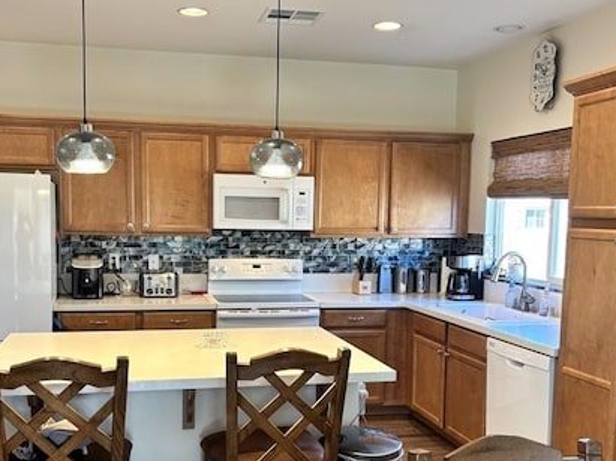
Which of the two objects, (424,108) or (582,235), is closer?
(582,235)

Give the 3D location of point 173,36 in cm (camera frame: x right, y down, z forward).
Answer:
(-88, -126, 448)

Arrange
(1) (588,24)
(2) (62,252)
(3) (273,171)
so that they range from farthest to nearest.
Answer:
(2) (62,252), (1) (588,24), (3) (273,171)

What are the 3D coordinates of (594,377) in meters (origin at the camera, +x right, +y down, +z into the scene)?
(1.24, 0.64, 2.96)

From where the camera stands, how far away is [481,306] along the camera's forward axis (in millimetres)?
4690

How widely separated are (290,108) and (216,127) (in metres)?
0.71

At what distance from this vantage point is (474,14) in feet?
12.9

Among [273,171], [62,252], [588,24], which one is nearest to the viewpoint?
[273,171]

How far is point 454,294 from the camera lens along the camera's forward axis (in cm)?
495

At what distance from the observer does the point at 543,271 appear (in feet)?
14.6

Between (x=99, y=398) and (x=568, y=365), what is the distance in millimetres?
2092

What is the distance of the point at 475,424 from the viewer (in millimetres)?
3951

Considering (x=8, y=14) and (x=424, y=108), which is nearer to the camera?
(x=8, y=14)

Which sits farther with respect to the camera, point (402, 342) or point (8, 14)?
point (402, 342)

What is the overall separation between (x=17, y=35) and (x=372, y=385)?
3.37 meters

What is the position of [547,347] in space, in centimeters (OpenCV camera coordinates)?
(115, 57, 328)

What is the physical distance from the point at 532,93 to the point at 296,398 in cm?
295

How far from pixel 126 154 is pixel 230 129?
0.74m

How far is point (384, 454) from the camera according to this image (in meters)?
2.53

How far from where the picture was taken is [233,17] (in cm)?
400

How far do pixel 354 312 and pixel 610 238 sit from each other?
212 centimetres

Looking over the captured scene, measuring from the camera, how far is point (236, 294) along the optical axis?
4994mm

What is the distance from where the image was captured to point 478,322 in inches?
154
